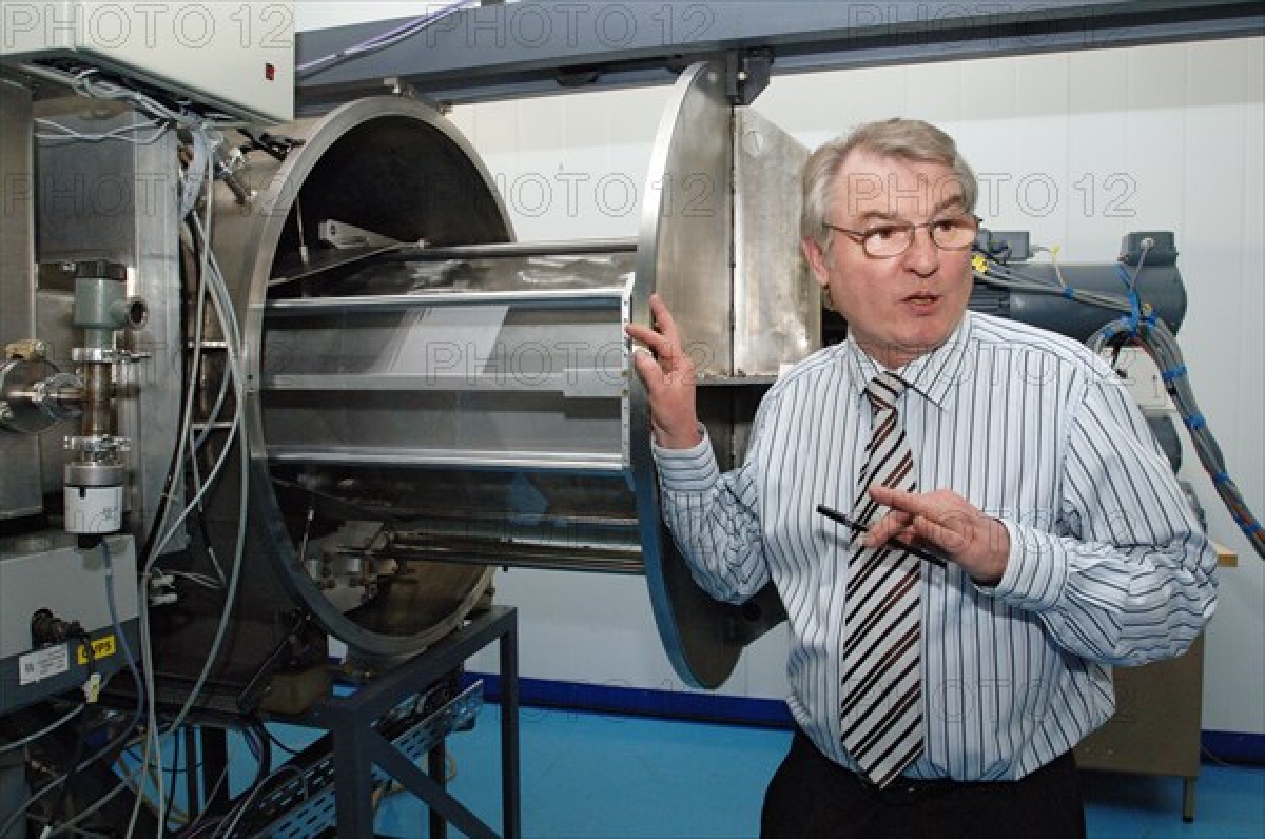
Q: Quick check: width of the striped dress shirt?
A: Approx. 54.0 centimetres.
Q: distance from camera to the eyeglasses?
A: Approx. 118.0 centimetres.
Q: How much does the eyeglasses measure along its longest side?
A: Approx. 14.4 centimetres.
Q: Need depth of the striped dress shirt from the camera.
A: Approx. 115.4 centimetres.
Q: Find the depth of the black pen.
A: Approx. 115.2 centimetres.
